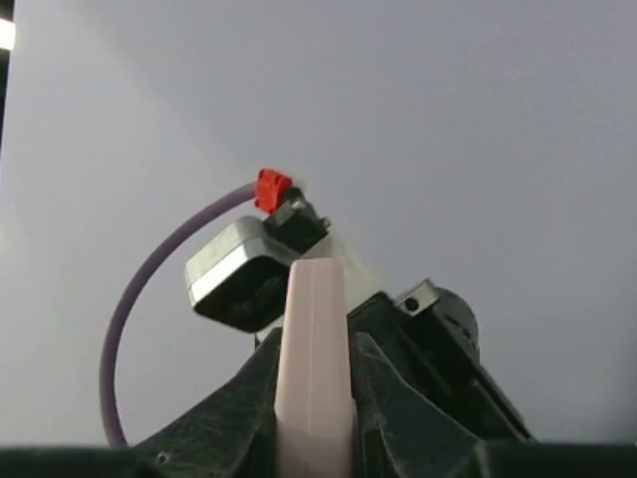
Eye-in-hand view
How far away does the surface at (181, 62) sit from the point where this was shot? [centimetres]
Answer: 79.5 centimetres or so.
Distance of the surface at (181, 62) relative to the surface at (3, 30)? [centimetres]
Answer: approx 197.6 centimetres
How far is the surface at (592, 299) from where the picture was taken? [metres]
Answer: The depth is 0.806 metres.
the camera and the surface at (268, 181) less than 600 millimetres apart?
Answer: yep
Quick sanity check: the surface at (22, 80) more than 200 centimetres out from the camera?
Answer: nope
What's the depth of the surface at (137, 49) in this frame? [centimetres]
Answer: Looks like 79.8 centimetres.
